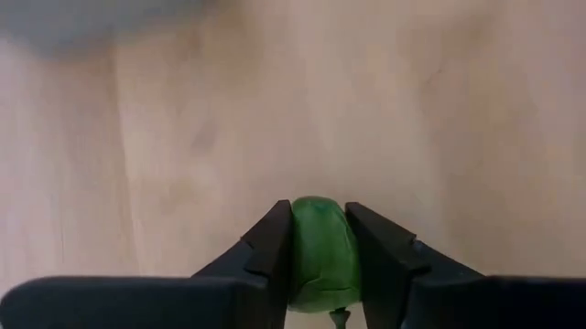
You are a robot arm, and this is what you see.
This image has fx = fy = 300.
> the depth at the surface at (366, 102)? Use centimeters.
13.2 cm
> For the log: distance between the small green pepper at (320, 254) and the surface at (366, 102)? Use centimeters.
7.6 cm
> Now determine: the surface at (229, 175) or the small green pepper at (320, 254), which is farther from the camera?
the surface at (229, 175)
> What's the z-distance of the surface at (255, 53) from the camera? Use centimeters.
13.9 cm
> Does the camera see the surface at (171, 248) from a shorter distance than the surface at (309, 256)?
no
